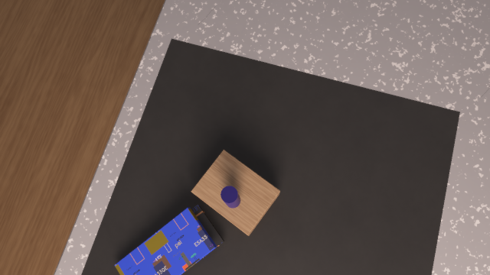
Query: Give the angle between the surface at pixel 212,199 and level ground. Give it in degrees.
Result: roughly 0 degrees
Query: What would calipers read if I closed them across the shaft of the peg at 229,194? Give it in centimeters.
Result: roughly 1.7 cm
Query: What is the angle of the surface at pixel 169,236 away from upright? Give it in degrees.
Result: roughly 79 degrees
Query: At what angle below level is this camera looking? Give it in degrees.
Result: roughly 74 degrees
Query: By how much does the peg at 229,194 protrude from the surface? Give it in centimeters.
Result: roughly 5.1 cm
